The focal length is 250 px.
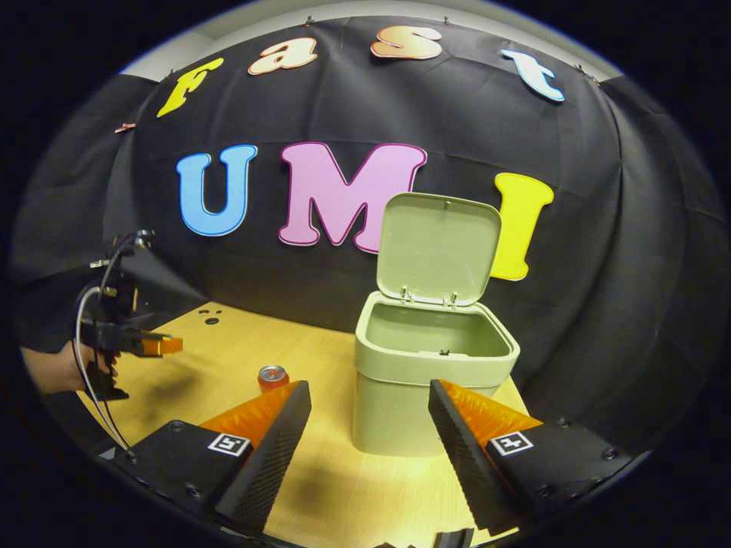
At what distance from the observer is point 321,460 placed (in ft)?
1.014

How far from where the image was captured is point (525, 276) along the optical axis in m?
0.547

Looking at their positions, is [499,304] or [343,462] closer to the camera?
[343,462]

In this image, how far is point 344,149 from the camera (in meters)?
0.503

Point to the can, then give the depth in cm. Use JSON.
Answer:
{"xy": [273, 375], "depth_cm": 40.4}

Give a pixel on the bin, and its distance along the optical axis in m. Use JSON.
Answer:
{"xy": [422, 379], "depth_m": 0.243}

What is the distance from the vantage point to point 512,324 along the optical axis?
2.019 feet

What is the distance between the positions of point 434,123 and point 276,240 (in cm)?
53.1

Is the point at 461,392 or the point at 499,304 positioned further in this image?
the point at 499,304

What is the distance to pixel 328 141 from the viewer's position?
1.642ft

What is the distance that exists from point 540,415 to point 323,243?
96.4 cm

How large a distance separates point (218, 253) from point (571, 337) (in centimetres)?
118.3

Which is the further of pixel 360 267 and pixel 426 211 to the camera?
pixel 360 267

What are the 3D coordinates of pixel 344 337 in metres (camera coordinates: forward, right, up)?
(0.781, -0.069, -0.237)

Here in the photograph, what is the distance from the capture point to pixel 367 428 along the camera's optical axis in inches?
11.55

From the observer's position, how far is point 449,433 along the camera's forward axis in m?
0.089

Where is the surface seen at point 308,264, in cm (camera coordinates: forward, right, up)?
(66.2, -15.8, 3.0)

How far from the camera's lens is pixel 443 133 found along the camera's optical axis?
0.449 metres

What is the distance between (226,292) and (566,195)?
3.776 feet
